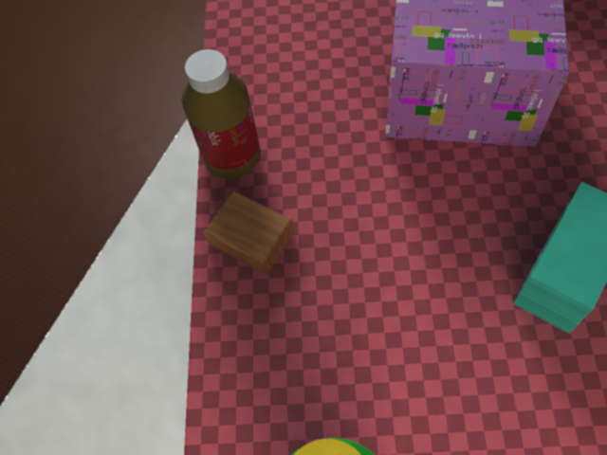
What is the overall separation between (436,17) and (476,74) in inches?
2.25

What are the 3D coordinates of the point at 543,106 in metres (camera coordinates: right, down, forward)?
(0.187, -0.094, 0.493)

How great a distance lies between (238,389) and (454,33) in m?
0.311

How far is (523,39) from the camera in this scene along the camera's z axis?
0.473 meters

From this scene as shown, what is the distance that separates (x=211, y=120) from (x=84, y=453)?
0.842ft

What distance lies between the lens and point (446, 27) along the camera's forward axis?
48.3cm

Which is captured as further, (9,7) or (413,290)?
(9,7)

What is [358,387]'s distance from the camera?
17.99 inches

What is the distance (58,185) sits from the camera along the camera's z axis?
1.598 meters

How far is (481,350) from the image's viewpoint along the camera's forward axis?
0.464m

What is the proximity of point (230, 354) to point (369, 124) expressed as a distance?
9.29 inches

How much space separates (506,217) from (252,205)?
20.5 cm

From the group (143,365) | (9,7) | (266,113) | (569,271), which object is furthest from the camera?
(9,7)

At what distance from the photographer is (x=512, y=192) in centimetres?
52.2

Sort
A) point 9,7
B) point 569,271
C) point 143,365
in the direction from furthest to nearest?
point 9,7
point 143,365
point 569,271

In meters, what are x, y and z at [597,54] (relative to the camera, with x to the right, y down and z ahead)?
(0.271, -0.159, 0.582)

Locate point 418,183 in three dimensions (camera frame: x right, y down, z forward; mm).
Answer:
(97, -37, 532)

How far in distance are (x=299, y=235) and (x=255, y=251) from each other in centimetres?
4.7

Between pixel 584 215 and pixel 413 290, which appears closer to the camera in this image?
pixel 584 215

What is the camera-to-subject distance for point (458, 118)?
519 mm

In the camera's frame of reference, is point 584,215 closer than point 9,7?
Yes

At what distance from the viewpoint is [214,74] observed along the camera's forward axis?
17.81 inches

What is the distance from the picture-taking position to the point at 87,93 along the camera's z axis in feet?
5.679
